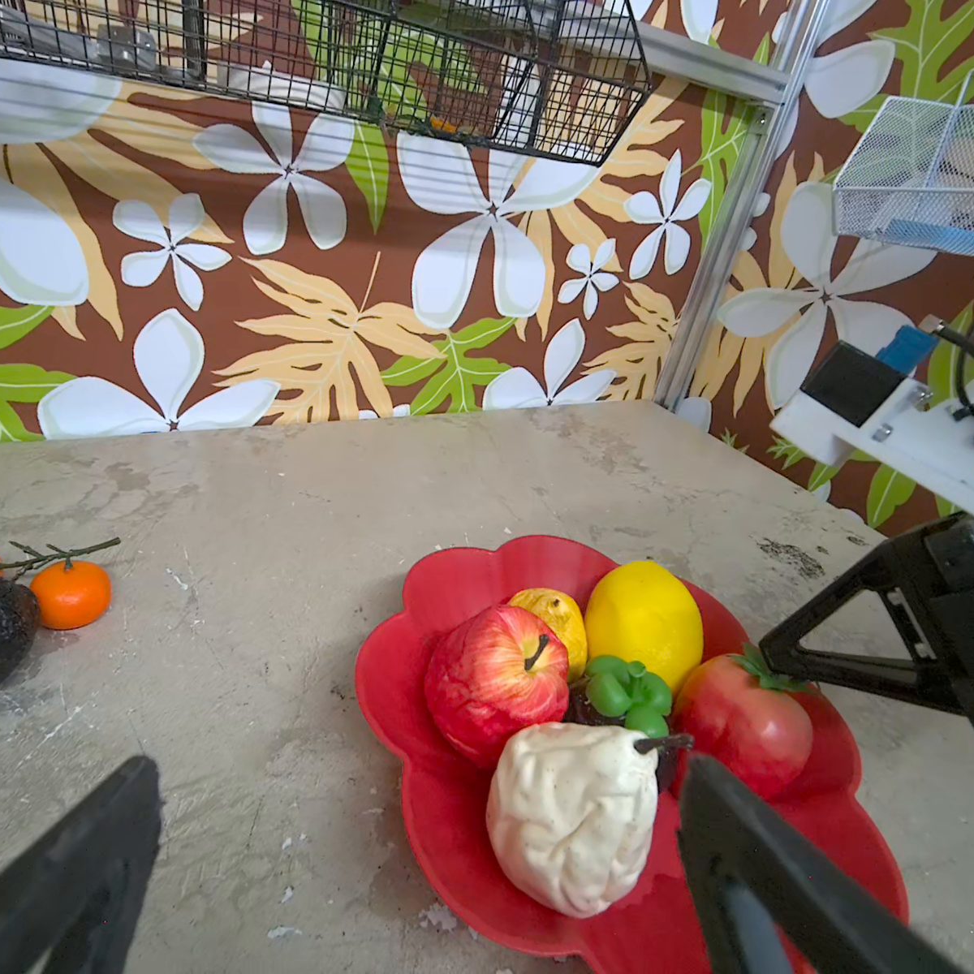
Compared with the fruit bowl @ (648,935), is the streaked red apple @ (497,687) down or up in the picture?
Up.
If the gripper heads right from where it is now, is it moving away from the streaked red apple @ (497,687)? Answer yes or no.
No.
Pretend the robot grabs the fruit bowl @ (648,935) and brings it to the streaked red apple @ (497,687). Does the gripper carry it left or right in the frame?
Left.
